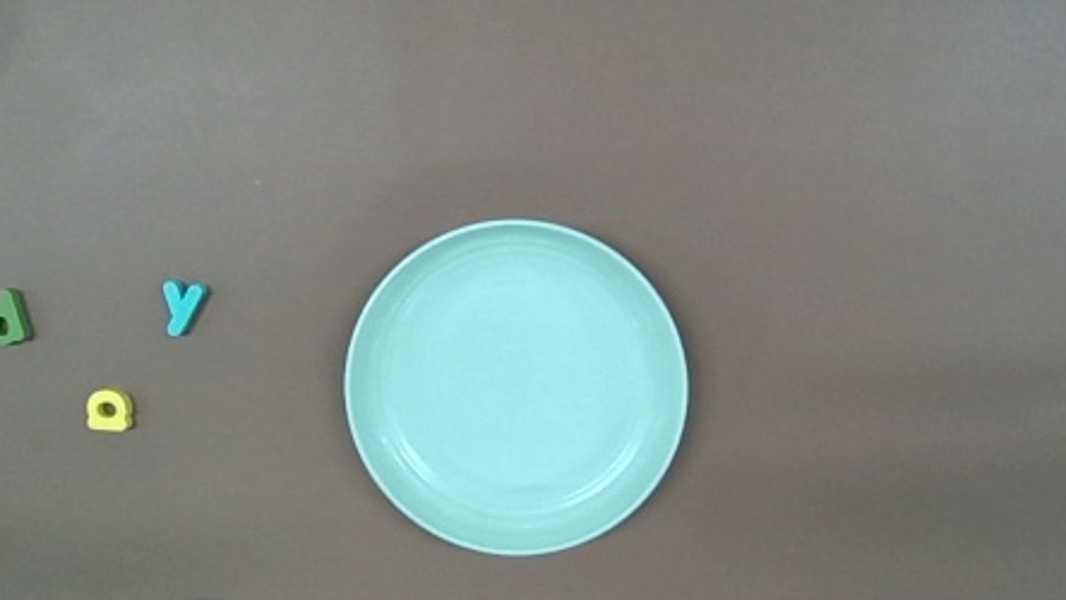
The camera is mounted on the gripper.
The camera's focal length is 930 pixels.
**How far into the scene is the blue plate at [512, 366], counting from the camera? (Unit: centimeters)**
56

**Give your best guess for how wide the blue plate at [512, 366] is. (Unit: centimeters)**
20

